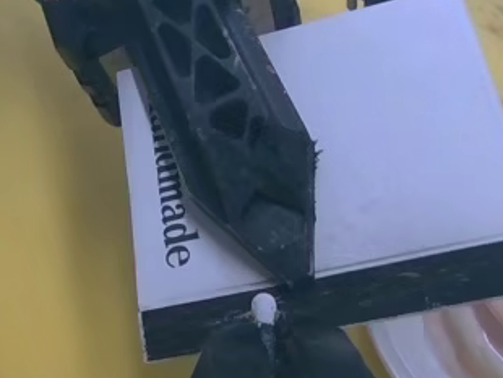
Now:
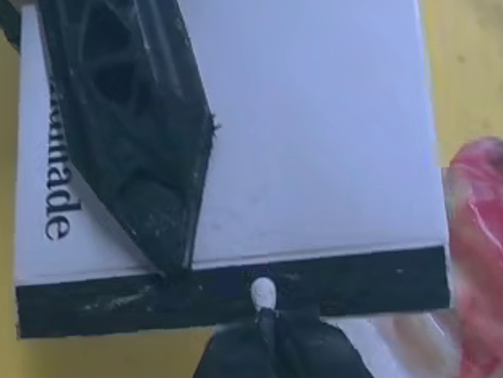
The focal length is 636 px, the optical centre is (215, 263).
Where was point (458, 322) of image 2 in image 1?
out of view
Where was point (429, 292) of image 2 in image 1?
moved
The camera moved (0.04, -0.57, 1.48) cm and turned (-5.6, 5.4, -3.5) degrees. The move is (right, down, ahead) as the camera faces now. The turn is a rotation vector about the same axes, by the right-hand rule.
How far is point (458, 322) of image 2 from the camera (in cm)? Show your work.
Same point in image 1: out of view, so can't triangulate
Depth by eye ~ 19.6 cm
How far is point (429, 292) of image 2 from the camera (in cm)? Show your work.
Same point in image 1: it moved, so can't triangulate
Depth by eye ~ 10.9 cm
